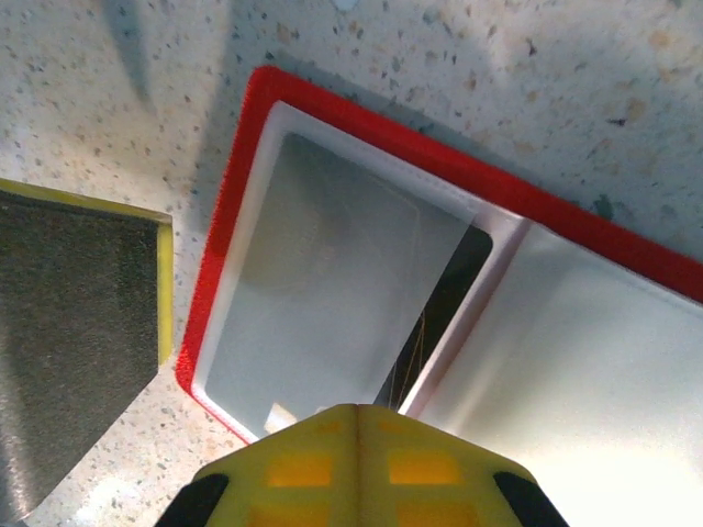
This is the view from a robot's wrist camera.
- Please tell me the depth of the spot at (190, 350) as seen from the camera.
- approx. 0.14 m
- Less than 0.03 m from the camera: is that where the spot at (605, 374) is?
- no
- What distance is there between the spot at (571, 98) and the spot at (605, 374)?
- approx. 0.05 m
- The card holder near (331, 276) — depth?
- approx. 0.11 m
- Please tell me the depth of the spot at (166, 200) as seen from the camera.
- approx. 0.13 m
